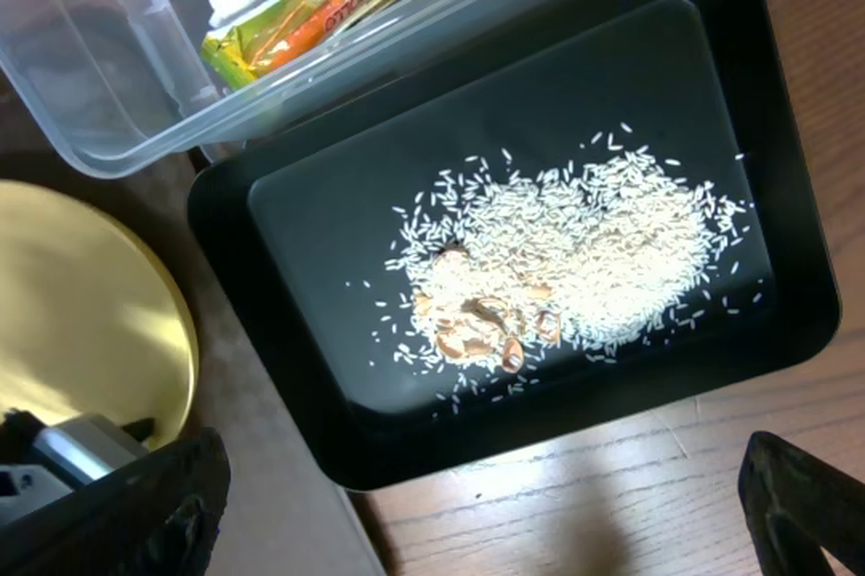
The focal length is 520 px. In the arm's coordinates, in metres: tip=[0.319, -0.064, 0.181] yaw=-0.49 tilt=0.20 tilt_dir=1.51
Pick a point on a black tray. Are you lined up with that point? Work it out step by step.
Black tray: at (662, 64)
Where the gripper would land: (509, 265)
Error right in the image ≈ 0.069 m
Error up in the image ≈ 0.099 m
Image right, in the arm's axes = (cos(yaw), sin(yaw)) = (cos(-0.49), sin(-0.49)) = (0.882, -0.471)
Image up, in the arm's axes = (-sin(yaw), cos(yaw)) = (0.471, 0.882)
Move = error right × image right + error up × image up = 0.069 × (0.882, -0.471) + 0.099 × (0.471, 0.882) = (0.107, 0.055) m
New position = tip + move = (0.319, -0.064) + (0.107, 0.055) = (0.426, -0.009) m
Distance to move = √(0.107² + 0.055²) = 0.120 m
Lined up (within 0.02 m)? 0.120 ≥ 0.02, so no
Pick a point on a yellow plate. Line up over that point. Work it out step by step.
Yellow plate: at (82, 325)
Where the gripper would land: (509, 265)
Error right in the image ≈ -0.259 m
Error up in the image ≈ -0.045 m
Image right, in the arm's axes = (cos(yaw), sin(yaw)) = (cos(-0.49), sin(-0.49)) = (0.882, -0.471)
Image up, in the arm's axes = (-sin(yaw), cos(yaw)) = (0.471, 0.882)
Move = error right × image right + error up × image up = -0.259 × (0.882, -0.471) + (-0.045) × (0.471, 0.882) = (-0.250, 0.082) m
New position = tip + move = (0.319, -0.064) + (-0.250, 0.082) = (0.069, 0.018) m
Distance to move = √((-0.250)² + 0.082²) = 0.263 m
Lined up already (within 0.02 m)? 0.263 ≥ 0.02, so no
